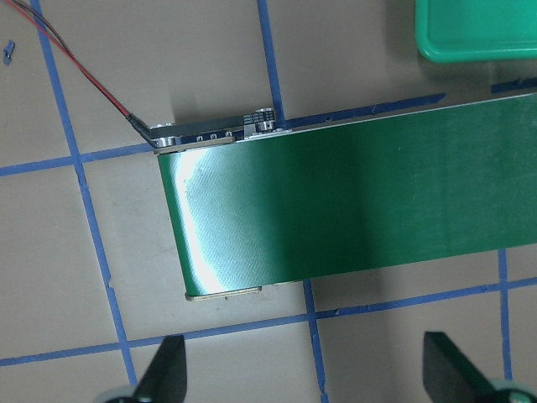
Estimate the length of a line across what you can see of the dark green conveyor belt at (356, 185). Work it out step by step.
Actual span ≈ 14.6 cm
Edges: (347, 124), (369, 268)
Span in the image = √((369 - 347)² + (268 - 124)²) = 146 px
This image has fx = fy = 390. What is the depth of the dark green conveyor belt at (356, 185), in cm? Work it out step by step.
Depth = focal length · actual span / span in the image = 390 · 14.6 / 146 = 39.0 cm
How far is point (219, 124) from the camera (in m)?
0.385
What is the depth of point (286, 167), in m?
0.379
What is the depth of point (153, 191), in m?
0.455
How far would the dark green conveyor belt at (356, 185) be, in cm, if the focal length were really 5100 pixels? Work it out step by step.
Depth = focal length · actual span / span in the image = 5100 · 14.6 / 146 = 510.0 cm
